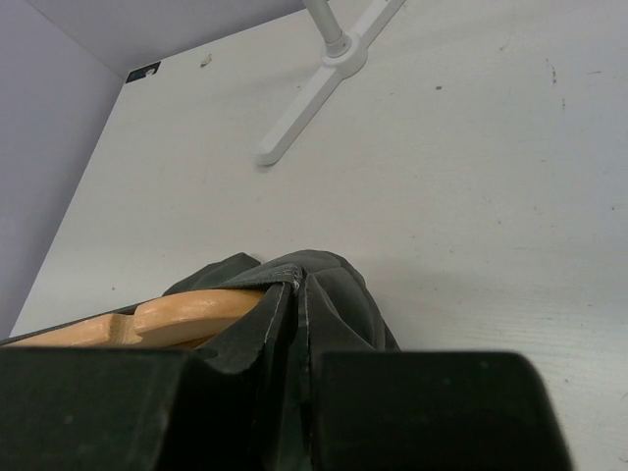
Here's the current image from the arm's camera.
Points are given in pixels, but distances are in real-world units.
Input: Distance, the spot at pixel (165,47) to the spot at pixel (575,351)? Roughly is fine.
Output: around 34 inches
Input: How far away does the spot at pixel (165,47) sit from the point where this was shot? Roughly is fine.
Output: around 31 inches
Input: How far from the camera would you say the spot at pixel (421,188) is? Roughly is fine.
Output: around 15 inches
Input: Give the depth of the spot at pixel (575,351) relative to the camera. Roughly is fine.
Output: around 11 inches
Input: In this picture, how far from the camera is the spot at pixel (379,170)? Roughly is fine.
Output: around 17 inches
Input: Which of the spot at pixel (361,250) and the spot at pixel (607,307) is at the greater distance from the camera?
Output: the spot at pixel (361,250)
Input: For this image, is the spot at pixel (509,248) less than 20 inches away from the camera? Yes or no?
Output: yes
